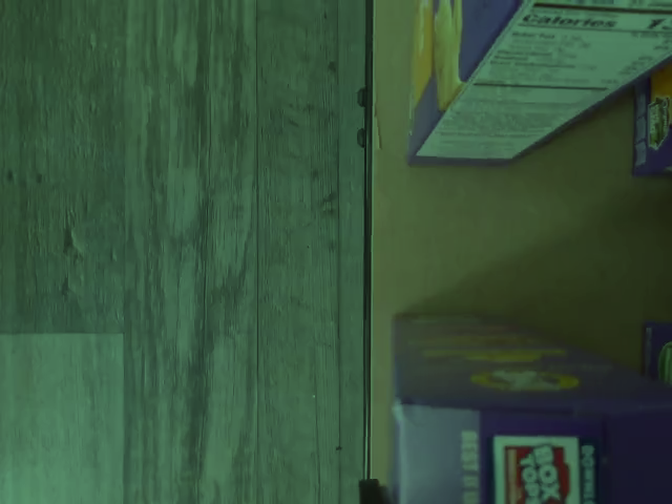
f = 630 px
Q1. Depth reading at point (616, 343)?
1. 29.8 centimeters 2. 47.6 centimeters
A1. 1

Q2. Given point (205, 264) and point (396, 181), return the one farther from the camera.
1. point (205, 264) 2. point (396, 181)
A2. 1

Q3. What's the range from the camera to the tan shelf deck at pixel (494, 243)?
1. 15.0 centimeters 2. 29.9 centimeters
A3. 2

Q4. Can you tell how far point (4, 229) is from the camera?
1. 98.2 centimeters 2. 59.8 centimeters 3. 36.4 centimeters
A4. 3

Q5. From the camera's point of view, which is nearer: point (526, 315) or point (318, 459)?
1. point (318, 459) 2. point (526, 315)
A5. 2

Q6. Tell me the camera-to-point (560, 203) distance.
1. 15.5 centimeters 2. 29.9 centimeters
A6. 2

